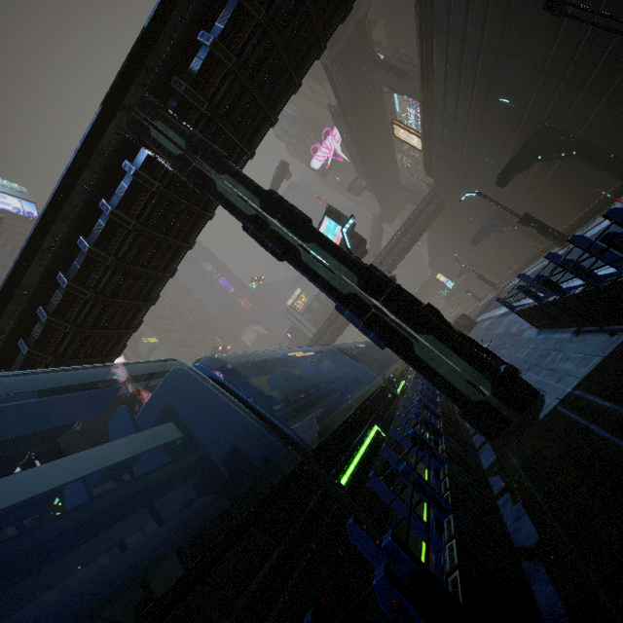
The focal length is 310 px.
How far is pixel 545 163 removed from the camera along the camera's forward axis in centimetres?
1923

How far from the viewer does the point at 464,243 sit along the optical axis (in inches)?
1710

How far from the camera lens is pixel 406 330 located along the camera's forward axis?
27.3 ft

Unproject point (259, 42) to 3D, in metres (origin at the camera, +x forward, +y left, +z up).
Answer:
(8.45, 1.41, 7.30)

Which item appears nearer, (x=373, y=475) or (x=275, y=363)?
(x=373, y=475)

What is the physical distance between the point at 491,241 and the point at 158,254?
36.6 meters

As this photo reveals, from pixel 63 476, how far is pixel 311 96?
93.2 metres

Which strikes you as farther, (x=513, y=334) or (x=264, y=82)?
(x=513, y=334)

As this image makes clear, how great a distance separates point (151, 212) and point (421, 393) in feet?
30.2

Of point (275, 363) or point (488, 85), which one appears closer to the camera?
point (275, 363)

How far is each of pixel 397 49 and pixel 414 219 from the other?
20.3 metres

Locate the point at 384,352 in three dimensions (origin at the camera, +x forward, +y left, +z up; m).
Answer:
(20.28, -4.72, -2.69)

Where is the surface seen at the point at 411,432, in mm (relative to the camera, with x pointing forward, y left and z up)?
(4188, -1341, -1629)

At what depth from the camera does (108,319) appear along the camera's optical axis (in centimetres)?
1081

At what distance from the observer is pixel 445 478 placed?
3666 millimetres

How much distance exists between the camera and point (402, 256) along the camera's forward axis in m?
36.1

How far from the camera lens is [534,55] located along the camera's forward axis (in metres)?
14.1

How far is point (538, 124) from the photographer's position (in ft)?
56.3

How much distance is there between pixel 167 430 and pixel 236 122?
9.20 meters

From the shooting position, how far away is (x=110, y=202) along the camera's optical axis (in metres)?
9.12

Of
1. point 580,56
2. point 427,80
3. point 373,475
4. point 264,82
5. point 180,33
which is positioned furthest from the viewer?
point 427,80

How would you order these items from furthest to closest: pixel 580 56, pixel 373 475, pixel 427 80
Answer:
pixel 427 80 > pixel 580 56 > pixel 373 475

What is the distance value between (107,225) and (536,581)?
37.3 feet
